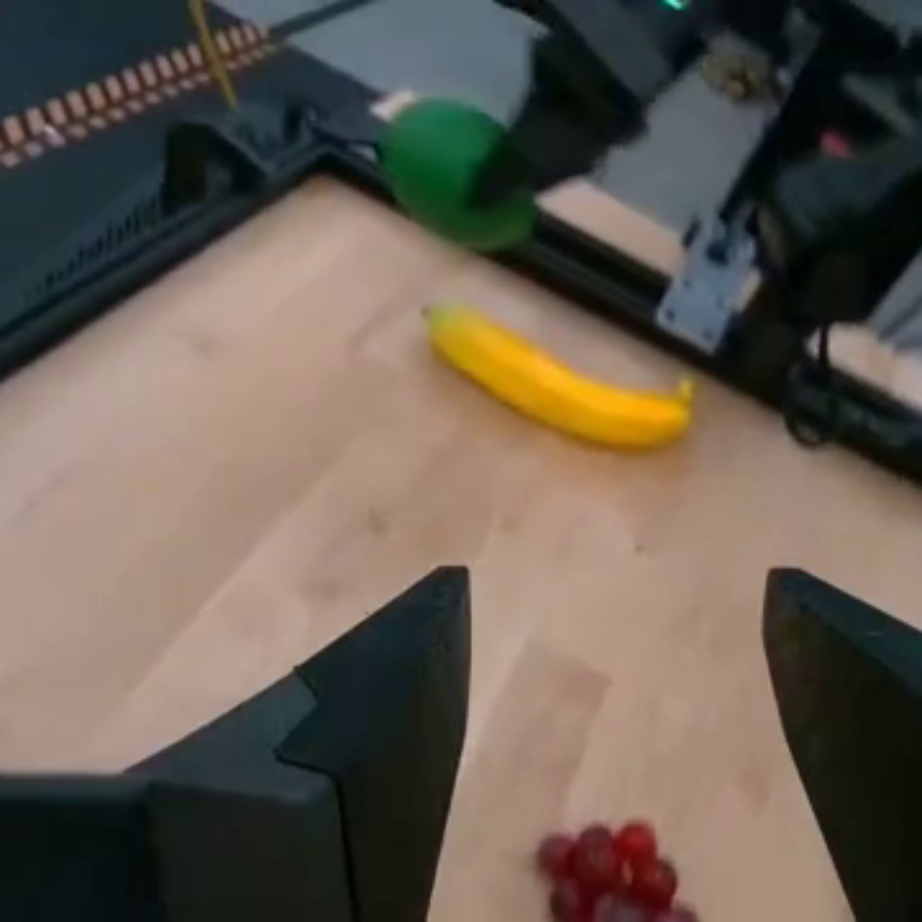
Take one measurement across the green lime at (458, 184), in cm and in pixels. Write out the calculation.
Actual span: about 7.9 cm
Edge pixels: (420, 101), (489, 250)
Span in pixels = sqrt((489 - 420)^2 + (250 - 101)^2) = 164 px
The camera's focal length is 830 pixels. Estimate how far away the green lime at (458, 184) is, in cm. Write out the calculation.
Distance = focal length * actual span / span in pixels = 830 * 7.9 / 164 = 40.0 cm
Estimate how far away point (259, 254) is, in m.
0.551
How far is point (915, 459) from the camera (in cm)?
61.4
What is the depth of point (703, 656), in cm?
45.5
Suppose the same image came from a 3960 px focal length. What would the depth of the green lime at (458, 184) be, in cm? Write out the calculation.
Distance = focal length * actual span / span in pixels = 3960 * 7.9 / 164 = 190.8 cm
